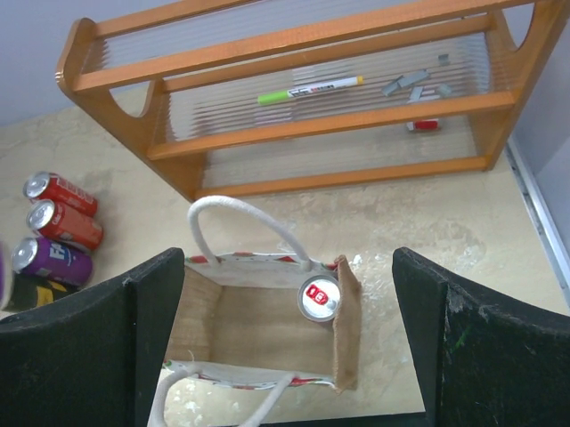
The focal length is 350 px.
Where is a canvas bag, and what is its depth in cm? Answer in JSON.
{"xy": [242, 334], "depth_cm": 51.6}
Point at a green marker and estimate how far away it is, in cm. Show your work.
Pixel: (317, 88)
Endpoints: (258, 101), (363, 78)
Span in the image = √((363 - 258)² + (101 - 78)²) = 107 px
Actual span ≈ 14.0 cm
Depth = focal length × actual span / span in the image = 350 × 14.0 / 107 = 45.8 cm
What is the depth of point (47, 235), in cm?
56.0
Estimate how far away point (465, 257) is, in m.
0.484
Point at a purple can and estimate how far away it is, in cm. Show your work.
Pixel: (42, 257)
Endpoints: (48, 277), (57, 242)
Span in the image = √((57 - 48)² + (277 - 242)²) = 36 px
Actual span ≈ 5.8 cm
Depth = focal length × actual span / span in the image = 350 × 5.8 / 36 = 56.4 cm
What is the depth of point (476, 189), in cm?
51.7
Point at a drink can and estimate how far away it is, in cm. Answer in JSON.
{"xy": [44, 186], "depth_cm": 58.3}
